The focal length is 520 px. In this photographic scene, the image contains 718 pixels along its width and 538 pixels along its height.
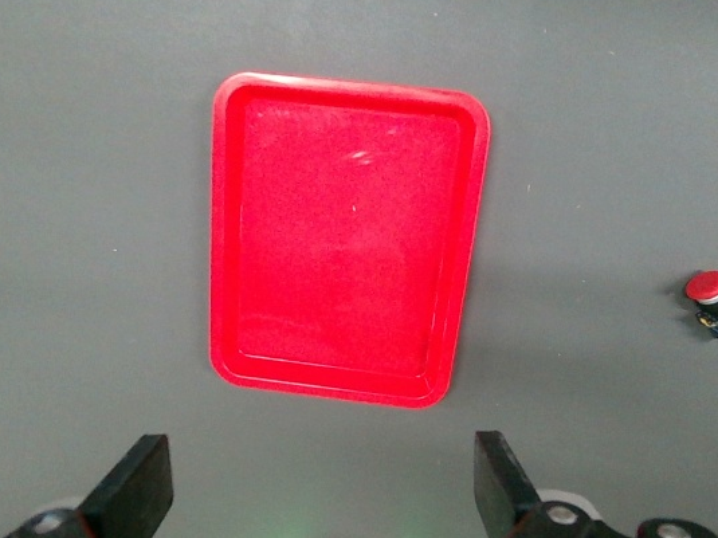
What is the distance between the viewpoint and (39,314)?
61.2cm

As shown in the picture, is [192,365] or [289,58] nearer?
[289,58]

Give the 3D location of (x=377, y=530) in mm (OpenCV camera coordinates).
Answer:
(24, 334, 659)

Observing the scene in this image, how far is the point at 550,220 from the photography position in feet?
1.743

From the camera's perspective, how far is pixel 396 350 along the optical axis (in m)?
0.584

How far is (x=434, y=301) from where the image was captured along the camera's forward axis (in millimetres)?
564

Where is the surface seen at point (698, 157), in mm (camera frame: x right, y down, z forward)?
(330, -108, 502)

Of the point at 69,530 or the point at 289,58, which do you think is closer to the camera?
the point at 69,530

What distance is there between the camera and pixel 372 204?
1.772ft

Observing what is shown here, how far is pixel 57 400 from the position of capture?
645mm

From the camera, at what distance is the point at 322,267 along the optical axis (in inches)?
22.19

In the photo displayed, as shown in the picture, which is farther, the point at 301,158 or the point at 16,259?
the point at 16,259

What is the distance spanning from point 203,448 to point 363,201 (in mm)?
371

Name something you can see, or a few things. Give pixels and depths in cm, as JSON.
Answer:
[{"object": "red tray", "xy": [350, 89], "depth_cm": 49.8}]

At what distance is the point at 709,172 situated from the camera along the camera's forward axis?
0.505 metres

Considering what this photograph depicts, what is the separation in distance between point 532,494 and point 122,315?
579 millimetres

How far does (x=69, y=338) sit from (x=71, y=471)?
19.3 cm

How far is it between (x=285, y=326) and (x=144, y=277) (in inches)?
6.67
